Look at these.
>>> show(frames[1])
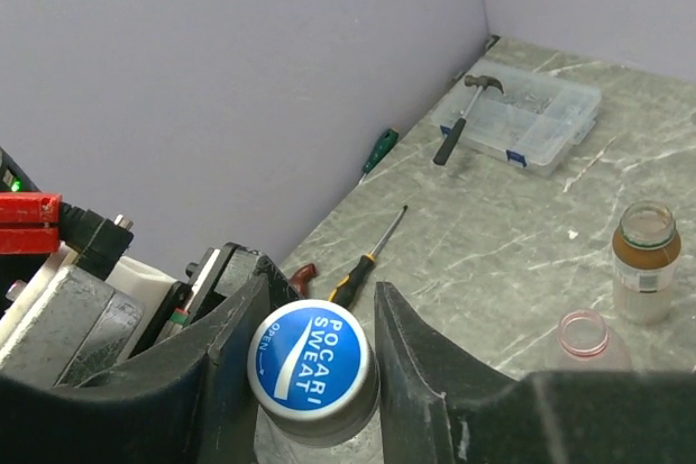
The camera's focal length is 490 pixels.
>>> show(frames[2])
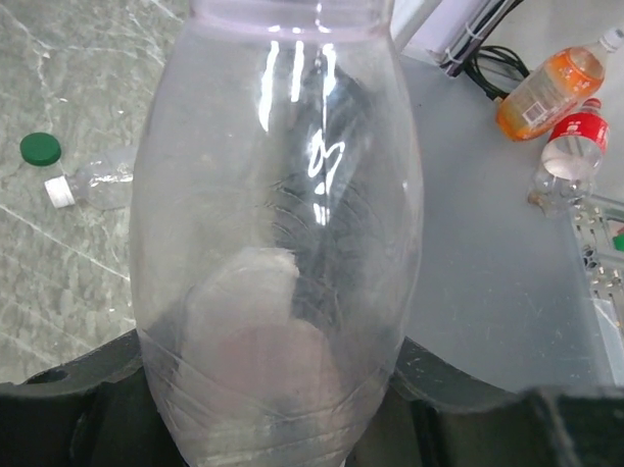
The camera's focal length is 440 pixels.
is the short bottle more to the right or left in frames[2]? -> Right
